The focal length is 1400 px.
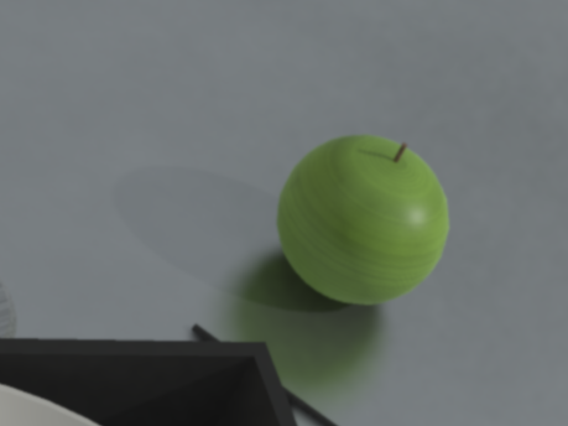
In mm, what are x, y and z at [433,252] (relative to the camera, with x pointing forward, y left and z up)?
(636, -68, -18)

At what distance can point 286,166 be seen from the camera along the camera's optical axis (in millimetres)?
729

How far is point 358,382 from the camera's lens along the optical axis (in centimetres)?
63.0

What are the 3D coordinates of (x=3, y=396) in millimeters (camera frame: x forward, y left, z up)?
(395, 79, -52)

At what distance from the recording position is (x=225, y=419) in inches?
17.89

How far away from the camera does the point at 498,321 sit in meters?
0.70

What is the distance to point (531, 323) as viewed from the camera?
2.331 feet

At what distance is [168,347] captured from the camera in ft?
1.41

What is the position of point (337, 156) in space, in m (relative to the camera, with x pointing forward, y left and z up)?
(0.632, -0.024, 0.025)

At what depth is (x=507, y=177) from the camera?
80.3 cm

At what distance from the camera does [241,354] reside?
0.44 meters

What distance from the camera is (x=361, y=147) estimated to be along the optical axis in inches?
25.05
